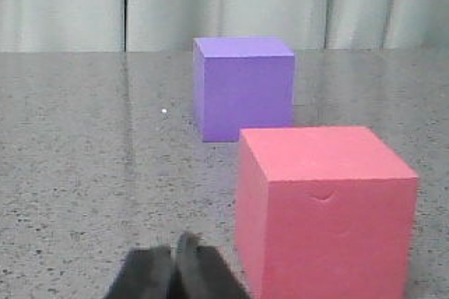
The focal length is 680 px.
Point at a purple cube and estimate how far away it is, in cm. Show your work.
Position in the image: (244, 74)
Edges: (195, 88), (293, 88)
Apparent span = 293 - 195 = 98 px
Real span ~ 6.6 cm
Depth = focal length * real span / apparent span = 680 * 6.6 / 98 = 45.8 cm
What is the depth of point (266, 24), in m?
0.72
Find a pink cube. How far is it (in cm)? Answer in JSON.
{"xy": [325, 193], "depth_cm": 26.5}
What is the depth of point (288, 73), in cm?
45.5
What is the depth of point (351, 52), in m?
0.72
